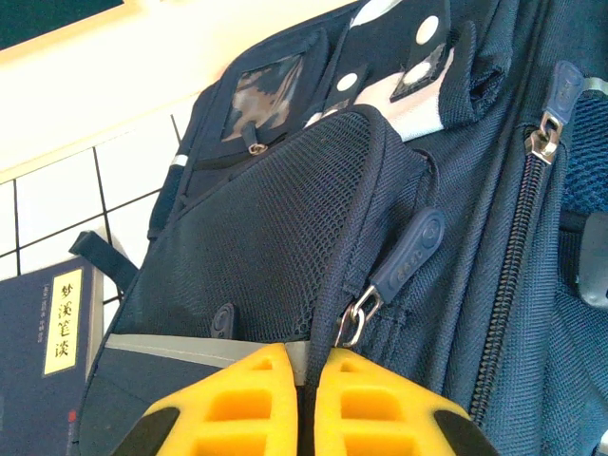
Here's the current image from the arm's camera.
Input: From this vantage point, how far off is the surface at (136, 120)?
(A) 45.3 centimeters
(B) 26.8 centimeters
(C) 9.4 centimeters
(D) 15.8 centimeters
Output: (A)
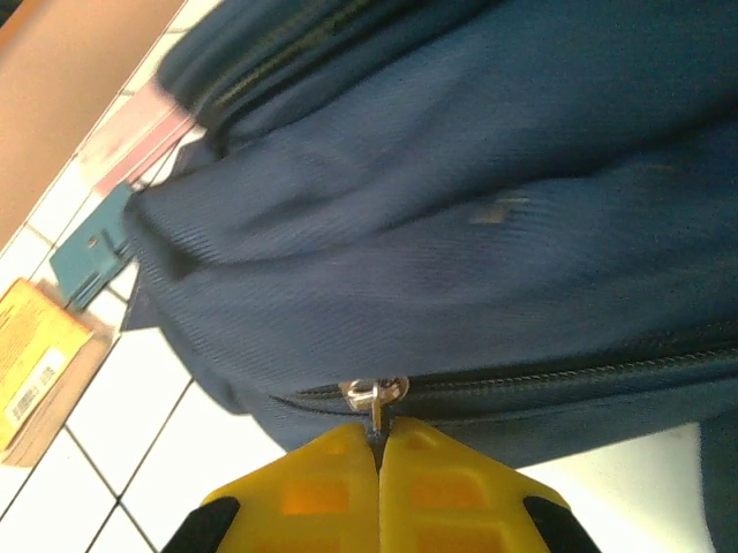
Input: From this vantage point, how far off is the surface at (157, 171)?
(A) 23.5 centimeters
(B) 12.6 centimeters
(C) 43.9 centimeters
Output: (C)
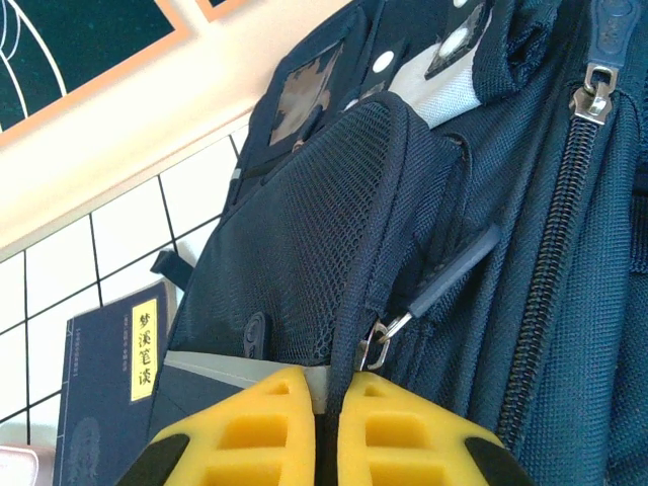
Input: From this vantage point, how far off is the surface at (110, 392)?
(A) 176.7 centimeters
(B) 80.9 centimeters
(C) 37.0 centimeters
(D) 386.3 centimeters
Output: (C)
